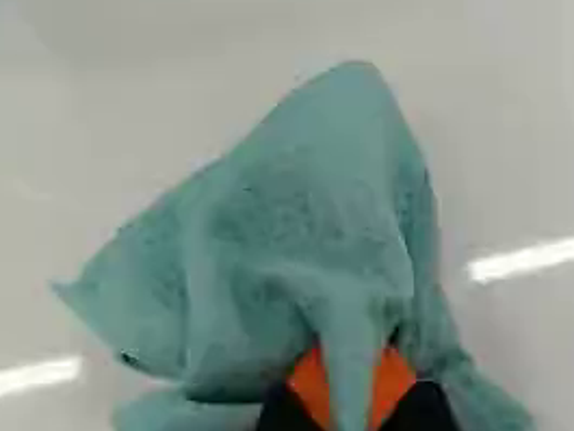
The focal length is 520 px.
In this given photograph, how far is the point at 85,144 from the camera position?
30.1 centimetres

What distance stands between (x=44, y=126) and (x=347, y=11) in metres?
0.19

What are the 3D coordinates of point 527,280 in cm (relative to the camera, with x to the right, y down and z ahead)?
(10.5, 2.8, 21.4)

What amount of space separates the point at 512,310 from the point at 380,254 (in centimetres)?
9.6

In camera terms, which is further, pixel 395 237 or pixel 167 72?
pixel 167 72

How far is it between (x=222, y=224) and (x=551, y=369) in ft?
0.47

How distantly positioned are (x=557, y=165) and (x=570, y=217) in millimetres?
30

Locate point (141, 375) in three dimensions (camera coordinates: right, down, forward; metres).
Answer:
(-0.061, 0.069, 0.222)

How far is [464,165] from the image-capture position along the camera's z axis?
0.25 m

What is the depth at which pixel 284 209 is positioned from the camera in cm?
15.8

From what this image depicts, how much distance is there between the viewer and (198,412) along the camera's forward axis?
149 mm

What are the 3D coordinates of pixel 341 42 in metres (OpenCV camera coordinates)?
(0.033, -0.099, 0.313)

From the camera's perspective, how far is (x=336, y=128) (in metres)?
0.17

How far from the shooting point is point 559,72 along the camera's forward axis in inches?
10.81

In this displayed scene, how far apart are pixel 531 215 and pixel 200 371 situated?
0.545ft

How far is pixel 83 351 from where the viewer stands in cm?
23.3

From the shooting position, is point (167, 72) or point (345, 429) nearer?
point (345, 429)

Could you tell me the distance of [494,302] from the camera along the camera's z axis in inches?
8.34

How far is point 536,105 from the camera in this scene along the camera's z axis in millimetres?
265

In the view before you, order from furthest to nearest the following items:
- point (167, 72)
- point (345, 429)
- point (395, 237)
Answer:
point (167, 72) > point (395, 237) > point (345, 429)

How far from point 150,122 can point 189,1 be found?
99mm

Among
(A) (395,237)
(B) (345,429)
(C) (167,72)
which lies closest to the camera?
(B) (345,429)
